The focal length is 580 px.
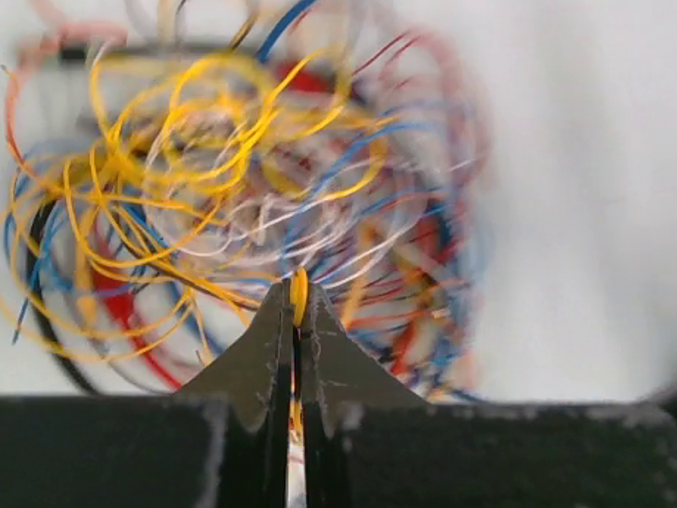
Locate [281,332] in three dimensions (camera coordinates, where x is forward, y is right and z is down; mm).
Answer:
(107, -11, 14)

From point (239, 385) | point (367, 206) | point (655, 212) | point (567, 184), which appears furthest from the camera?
point (655, 212)

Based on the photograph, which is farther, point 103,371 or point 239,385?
point 103,371

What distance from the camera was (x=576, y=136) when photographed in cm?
47.2

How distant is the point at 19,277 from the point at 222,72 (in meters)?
0.170

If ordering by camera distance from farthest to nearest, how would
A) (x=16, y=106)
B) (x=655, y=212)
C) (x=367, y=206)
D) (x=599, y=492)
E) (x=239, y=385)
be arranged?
(x=655, y=212)
(x=367, y=206)
(x=16, y=106)
(x=239, y=385)
(x=599, y=492)

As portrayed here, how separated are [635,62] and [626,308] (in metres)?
0.211

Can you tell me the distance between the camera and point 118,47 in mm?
326

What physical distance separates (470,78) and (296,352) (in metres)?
0.379

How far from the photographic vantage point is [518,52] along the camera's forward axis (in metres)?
0.450

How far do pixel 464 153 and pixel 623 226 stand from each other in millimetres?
165

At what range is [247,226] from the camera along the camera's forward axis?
0.342 m

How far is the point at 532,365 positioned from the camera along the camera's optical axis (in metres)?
0.447

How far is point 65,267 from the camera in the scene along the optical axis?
0.312 m

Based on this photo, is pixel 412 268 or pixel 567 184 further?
pixel 567 184

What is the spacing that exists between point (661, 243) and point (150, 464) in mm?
556

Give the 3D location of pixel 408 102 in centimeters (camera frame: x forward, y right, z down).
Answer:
(40.9, 4.9, -10.8)

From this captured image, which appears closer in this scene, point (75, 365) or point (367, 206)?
point (75, 365)

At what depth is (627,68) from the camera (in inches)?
19.61

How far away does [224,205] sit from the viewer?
0.333m

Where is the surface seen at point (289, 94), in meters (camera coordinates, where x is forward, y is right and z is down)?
(0.363, -0.032, -0.102)

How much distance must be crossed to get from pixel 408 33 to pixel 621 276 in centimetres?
26.5

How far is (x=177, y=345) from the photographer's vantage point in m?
0.333
